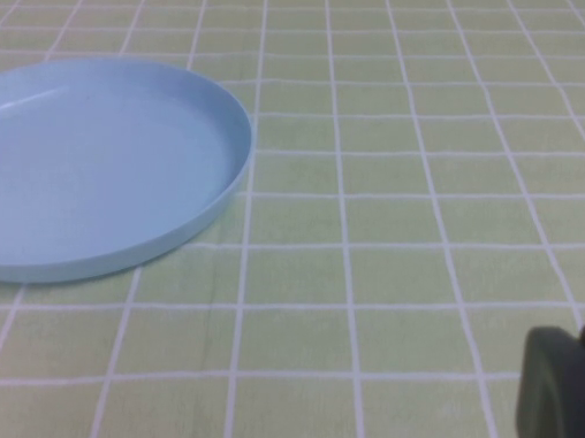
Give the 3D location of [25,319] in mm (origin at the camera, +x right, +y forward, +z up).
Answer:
(-119, 317, -45)

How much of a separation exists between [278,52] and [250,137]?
0.142 meters

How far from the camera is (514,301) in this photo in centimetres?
32.5

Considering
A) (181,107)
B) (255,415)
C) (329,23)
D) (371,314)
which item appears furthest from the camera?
(329,23)

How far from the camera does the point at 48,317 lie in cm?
31.8

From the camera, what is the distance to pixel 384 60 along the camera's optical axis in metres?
0.514

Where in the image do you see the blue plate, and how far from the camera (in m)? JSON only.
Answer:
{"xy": [74, 168], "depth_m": 0.407}

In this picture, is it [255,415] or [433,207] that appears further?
[433,207]

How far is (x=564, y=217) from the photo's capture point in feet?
1.224

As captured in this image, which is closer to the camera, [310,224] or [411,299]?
[411,299]

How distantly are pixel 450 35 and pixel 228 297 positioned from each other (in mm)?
322

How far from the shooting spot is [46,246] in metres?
0.355

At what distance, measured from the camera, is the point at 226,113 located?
435mm

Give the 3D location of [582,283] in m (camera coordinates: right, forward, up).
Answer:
(0.140, 0.335, -0.031)

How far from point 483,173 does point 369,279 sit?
11.6 cm

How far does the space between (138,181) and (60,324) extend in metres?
0.109

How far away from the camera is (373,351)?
0.991 feet

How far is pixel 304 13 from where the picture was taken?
0.575m
